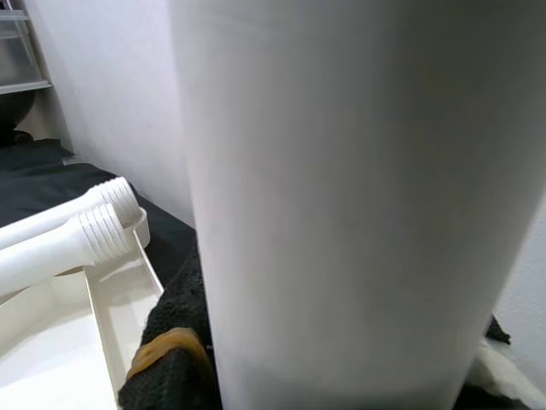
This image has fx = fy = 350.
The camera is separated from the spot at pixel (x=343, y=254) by 2 inches.
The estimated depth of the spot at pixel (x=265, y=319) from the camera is 2 inches.
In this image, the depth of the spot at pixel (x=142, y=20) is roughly 16 inches.
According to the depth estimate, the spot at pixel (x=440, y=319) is 2 inches from the camera.
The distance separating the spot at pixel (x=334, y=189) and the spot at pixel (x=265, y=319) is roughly 1 inch.
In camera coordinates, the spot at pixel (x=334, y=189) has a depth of 2 inches.
